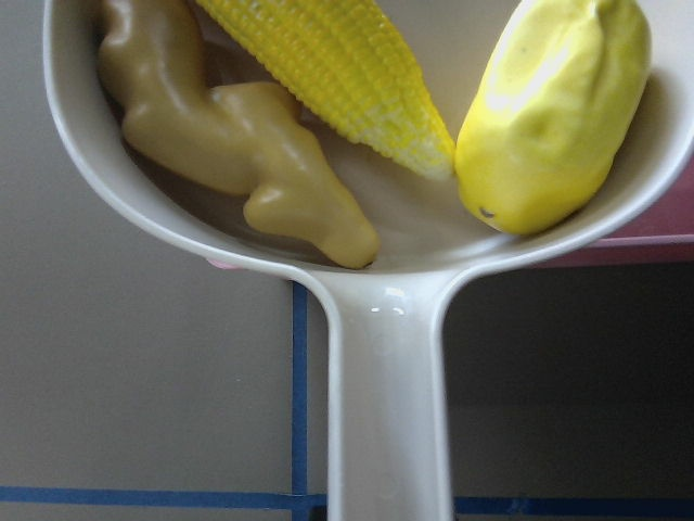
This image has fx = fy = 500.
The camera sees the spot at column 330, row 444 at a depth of 4.9 inches.
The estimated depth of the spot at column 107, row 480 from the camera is 13.7 inches.
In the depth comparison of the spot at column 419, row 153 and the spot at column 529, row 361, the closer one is the spot at column 419, row 153.
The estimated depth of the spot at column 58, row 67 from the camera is 6.3 inches.
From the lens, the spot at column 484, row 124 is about 6.4 inches away.
